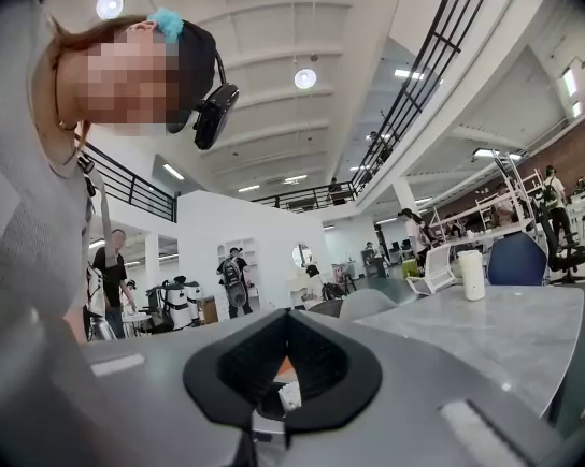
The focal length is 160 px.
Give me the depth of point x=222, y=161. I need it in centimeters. 634.5 cm
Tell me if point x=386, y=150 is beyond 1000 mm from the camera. yes
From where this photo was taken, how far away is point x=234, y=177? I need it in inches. 296.7 in
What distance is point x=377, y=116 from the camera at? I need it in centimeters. 498.8 cm
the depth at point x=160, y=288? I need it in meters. 2.321 m
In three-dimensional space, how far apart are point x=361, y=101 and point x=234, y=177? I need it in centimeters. 630.1 cm
